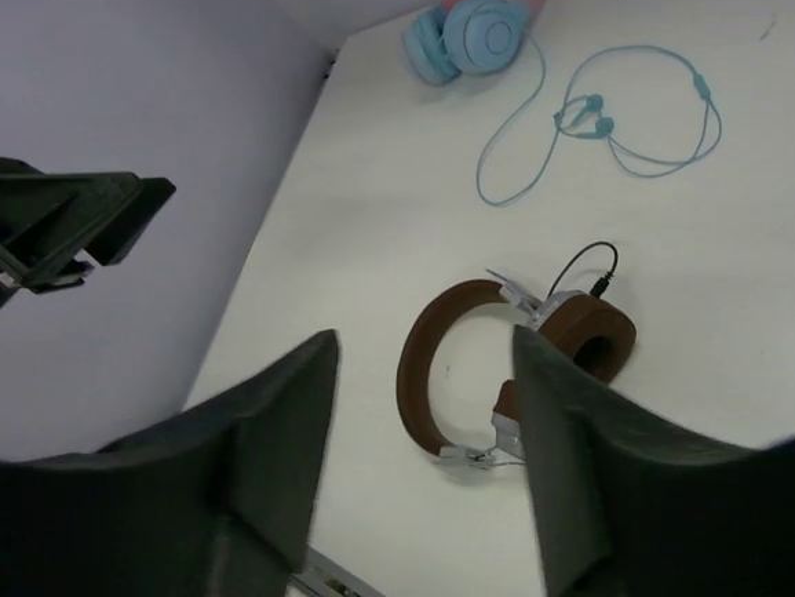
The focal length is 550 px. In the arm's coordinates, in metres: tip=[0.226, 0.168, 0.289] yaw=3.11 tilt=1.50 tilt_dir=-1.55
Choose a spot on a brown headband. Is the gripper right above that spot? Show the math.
Brown headband: pixel (593, 331)
Going straight down, the gripper lands at: (706, 504)
Gap right in the image ≈ -0.028 m
Gap up in the image ≈ 0.101 m
Image right, in the arm's axes = (cos(yaw), sin(yaw)) = (cos(3.11), sin(3.11)) = (-1.000, 0.032)
Image up, in the arm's axes = (-sin(yaw), cos(yaw)) = (-0.032, -1.000)
Move = gap right * image right + gap up * image up = -0.028 * (-1.000, 0.032) + 0.101 * (-0.032, -1.000) = (0.025, -0.102) m
Target = tip + move = (0.226, 0.168) + (0.025, -0.102) = (0.251, 0.066) m
Distance to move = sqrt(0.025^2 + (-0.102)^2) = 0.105 m
Lined up (within 0.02 m)? 0.105 >= 0.02, so no
